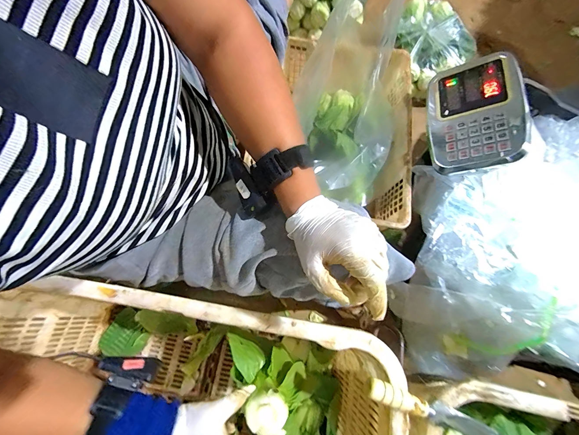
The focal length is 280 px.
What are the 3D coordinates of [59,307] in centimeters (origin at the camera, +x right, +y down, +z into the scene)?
(-47.8, 18.6, 58.1)

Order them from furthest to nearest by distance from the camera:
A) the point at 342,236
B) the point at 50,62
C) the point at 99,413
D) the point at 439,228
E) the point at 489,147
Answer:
the point at 439,228, the point at 489,147, the point at 99,413, the point at 342,236, the point at 50,62

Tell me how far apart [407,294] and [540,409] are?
0.847 feet

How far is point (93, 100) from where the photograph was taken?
0.197 m

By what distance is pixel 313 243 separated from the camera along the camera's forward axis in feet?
0.921

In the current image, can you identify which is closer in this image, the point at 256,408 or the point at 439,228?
the point at 256,408

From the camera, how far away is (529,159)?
0.667m

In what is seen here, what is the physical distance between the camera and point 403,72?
705 mm

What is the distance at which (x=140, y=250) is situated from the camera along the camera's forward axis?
37.4 cm

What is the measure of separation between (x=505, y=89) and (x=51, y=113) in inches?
25.92

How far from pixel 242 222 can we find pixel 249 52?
0.610ft

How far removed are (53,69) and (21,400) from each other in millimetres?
327

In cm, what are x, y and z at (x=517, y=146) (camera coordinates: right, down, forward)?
(38.8, -12.0, 47.1)

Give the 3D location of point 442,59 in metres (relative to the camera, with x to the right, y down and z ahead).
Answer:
(0.458, -0.475, 0.835)

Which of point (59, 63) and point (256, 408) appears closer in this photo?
point (59, 63)

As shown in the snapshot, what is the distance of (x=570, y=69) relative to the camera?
3.402 feet

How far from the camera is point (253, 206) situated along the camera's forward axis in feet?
1.092

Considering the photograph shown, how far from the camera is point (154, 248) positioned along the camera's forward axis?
14.69 inches

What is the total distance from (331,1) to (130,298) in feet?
3.287

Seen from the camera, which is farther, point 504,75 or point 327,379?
point 327,379

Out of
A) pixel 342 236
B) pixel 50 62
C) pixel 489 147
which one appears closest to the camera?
pixel 50 62

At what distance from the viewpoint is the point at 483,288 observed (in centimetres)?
49.6

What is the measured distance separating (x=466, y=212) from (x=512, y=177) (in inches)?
8.65
